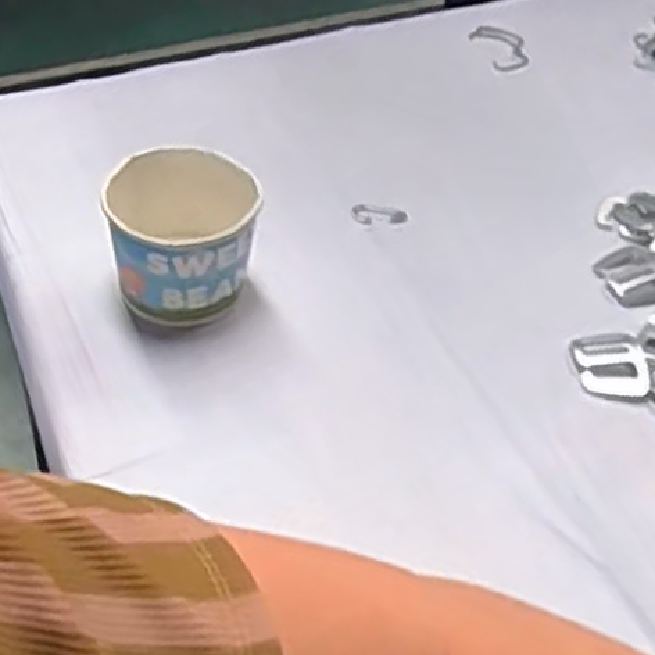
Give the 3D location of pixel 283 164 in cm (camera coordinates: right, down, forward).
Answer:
(-3.1, -11.8, 72.2)

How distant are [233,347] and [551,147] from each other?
31.9 centimetres

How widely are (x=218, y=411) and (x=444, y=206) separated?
24.1 cm

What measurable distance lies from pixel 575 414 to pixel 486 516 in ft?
0.295

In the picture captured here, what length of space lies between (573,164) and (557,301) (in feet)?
0.516

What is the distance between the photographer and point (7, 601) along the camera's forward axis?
18.6 cm

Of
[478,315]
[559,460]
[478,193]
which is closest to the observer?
[559,460]

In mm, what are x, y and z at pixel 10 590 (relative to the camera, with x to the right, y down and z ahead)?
(-59, 49, 187)

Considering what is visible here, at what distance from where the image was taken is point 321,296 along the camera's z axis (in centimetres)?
64.5

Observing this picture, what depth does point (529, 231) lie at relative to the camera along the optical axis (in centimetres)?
70.2

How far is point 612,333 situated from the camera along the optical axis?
24.70 inches

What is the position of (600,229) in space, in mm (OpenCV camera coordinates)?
(180, -67, 703)

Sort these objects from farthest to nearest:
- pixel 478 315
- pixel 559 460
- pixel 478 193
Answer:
pixel 478 193, pixel 478 315, pixel 559 460

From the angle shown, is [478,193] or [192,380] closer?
[192,380]

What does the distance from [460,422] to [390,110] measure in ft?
0.977

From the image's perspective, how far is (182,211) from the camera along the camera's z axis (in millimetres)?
614

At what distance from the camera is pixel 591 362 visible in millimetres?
612

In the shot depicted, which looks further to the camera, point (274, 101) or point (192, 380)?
point (274, 101)

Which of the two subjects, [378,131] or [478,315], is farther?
[378,131]

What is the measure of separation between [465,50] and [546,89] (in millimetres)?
73

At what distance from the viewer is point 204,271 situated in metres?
0.578

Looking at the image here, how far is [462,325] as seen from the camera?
638mm

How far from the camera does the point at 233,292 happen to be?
2.013 ft
